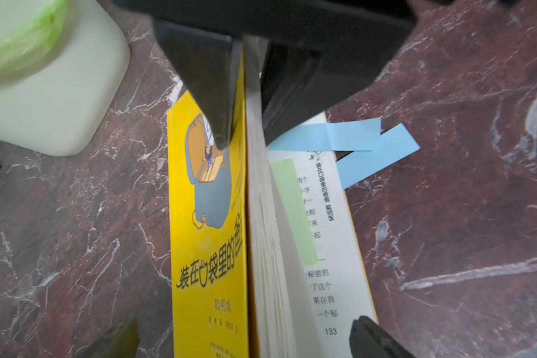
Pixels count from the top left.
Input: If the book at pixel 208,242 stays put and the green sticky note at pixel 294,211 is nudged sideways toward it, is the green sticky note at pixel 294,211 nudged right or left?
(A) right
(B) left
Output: B
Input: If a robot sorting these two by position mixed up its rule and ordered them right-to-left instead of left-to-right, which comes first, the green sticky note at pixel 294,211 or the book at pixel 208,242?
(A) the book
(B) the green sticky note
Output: B
